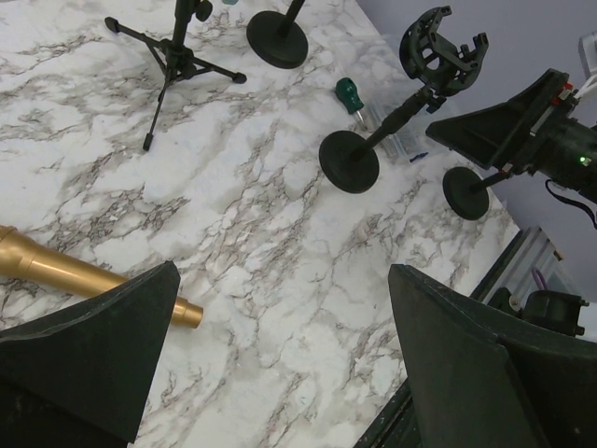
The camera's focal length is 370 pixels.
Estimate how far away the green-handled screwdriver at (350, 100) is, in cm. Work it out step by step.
Actual size ≈ 9.6 cm
Edges: (340, 79), (365, 129)
Apparent size = √((365 - 340)² + (129 - 79)²) = 56 px
Distance = focal length × actual size / apparent size = 370 × 9.6 / 56 = 63.4 cm
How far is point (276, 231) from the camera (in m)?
0.51
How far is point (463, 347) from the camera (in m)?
0.09
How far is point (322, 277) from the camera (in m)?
0.52
